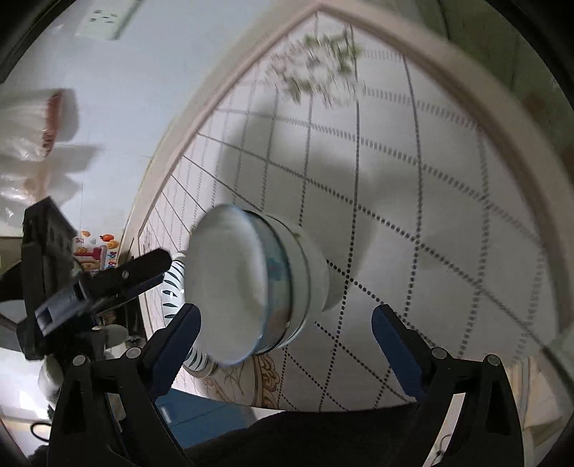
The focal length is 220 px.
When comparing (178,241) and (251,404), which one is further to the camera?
(178,241)

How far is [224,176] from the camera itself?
31.1 cm

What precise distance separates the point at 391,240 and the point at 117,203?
0.72 m

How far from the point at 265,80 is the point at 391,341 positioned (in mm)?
351

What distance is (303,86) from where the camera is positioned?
0.726 ft

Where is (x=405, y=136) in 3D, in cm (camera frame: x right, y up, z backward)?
(10.1, 9.2, -15.2)

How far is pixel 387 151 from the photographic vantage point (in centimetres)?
16.4

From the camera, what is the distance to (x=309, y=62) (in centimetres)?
21.6

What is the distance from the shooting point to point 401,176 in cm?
15.7

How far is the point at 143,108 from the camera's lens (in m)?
0.32

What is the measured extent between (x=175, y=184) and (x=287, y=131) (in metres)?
0.32

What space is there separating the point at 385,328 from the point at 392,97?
0.640ft

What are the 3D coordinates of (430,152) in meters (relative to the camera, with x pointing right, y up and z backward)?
(0.116, 0.074, -0.140)

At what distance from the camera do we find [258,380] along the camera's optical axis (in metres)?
0.25

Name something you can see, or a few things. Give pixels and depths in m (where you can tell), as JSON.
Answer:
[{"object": "striped bowl", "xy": [176, 283], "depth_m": 0.350}, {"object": "wall socket", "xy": [104, 18]}]

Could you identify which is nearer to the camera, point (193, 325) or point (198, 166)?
point (193, 325)

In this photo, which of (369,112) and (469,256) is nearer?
(469,256)

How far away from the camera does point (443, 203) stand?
13.5 cm
